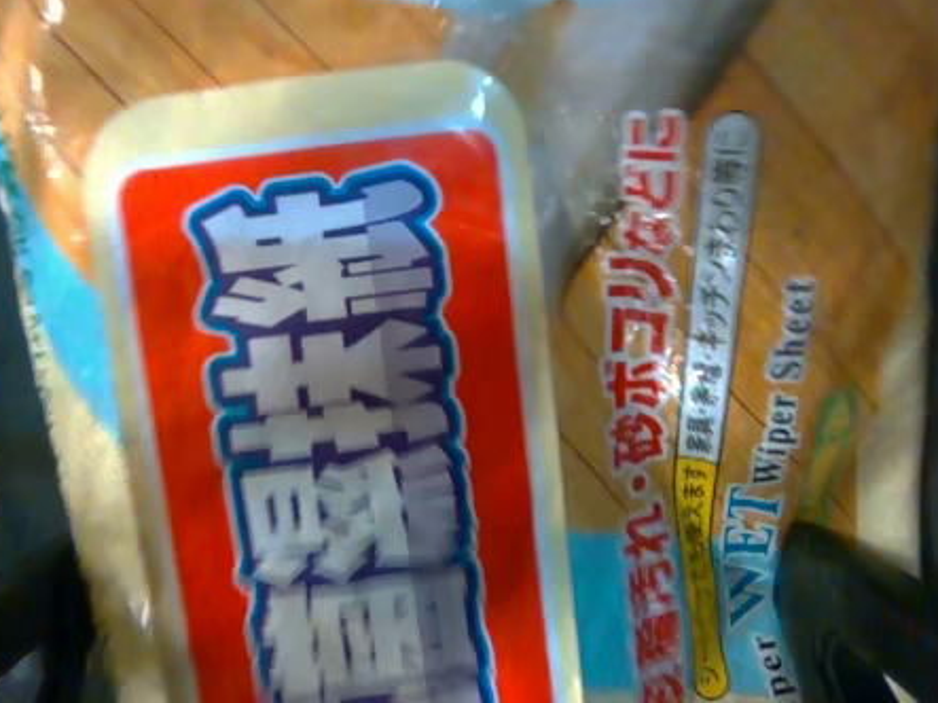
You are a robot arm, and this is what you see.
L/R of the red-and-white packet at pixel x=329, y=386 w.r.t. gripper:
left
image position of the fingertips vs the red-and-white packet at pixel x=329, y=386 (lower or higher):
lower
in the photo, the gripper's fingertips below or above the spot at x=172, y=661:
above
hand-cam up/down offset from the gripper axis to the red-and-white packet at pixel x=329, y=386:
up by 3.0 cm
